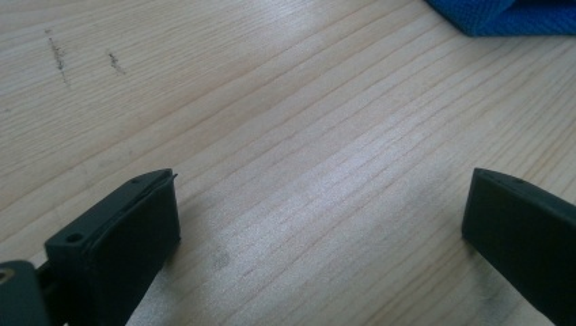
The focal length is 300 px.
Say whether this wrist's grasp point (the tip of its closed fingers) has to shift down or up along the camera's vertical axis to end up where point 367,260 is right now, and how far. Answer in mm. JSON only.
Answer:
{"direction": "down", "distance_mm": 23}

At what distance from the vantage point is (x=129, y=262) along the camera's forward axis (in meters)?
0.062

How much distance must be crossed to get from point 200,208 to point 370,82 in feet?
0.279

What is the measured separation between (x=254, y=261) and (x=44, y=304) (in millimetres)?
56

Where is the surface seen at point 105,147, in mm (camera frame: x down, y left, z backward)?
(-6, 70, -112)

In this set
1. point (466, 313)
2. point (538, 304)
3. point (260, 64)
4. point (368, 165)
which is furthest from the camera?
point (260, 64)

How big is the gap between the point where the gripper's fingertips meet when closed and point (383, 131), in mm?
34

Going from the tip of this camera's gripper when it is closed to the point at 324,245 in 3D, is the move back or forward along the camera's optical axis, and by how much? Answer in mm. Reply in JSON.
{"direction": "back", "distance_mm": 18}

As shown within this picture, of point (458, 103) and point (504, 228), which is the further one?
point (458, 103)

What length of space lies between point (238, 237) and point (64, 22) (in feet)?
0.456

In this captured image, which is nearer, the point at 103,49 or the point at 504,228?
the point at 504,228

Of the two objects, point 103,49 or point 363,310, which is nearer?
point 363,310

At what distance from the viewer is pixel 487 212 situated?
7.8 cm

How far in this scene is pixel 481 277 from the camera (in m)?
0.090

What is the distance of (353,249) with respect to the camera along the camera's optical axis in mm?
95

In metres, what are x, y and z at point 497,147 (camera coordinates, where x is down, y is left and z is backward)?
(-0.006, -0.079, -0.110)

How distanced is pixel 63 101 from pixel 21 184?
37 mm

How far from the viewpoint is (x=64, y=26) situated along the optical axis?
14.1cm

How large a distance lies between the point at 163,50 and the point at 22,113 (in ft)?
0.202

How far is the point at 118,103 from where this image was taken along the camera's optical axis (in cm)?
12.1

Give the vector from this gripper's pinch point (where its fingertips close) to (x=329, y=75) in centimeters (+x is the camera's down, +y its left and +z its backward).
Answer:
(-4.5, -0.8, -1.3)

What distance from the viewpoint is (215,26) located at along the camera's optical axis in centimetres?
14.0

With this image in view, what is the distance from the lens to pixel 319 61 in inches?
5.11

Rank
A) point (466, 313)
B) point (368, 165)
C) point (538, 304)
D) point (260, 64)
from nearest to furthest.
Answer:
point (538, 304), point (466, 313), point (368, 165), point (260, 64)

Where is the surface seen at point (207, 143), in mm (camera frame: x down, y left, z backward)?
(-7, 31, -112)

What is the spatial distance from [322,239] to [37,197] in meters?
0.101

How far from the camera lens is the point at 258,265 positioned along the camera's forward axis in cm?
9.3
